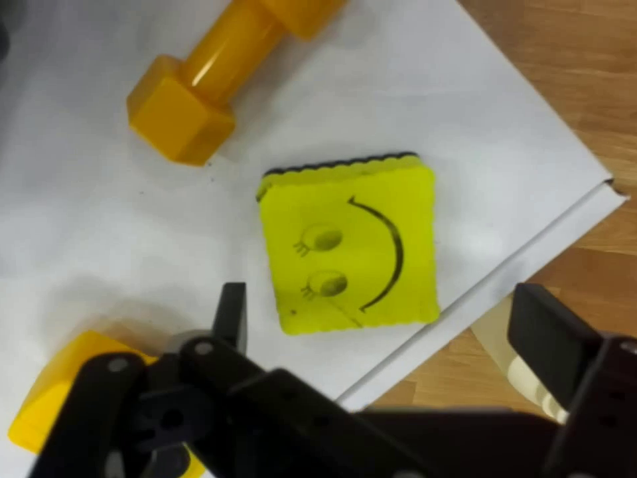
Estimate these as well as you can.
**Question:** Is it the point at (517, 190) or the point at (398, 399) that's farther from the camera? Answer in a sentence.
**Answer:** It's the point at (398, 399).

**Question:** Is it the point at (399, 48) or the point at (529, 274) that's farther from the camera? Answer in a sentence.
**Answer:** It's the point at (529, 274).

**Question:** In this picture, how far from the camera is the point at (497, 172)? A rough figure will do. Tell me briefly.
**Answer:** Roughly 16cm from the viewpoint.

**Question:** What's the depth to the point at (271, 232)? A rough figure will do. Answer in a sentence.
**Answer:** The depth is 14cm.

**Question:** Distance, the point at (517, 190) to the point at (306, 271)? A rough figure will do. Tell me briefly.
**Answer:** About 7cm.

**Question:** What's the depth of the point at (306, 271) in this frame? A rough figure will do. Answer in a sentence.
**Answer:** The camera is 15cm from the point at (306, 271).

